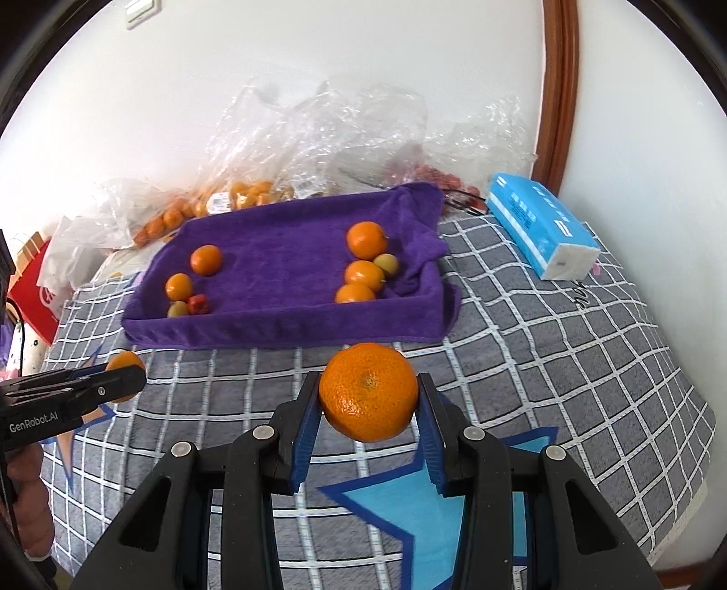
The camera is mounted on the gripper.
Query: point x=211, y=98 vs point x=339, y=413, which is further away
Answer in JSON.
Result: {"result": "point x=211, y=98"}
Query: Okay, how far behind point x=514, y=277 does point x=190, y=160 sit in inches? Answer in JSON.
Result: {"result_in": 5.9}
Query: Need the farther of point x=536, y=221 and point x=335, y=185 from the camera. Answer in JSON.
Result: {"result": "point x=335, y=185"}
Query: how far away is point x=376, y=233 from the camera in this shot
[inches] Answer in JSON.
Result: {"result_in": 11.0}
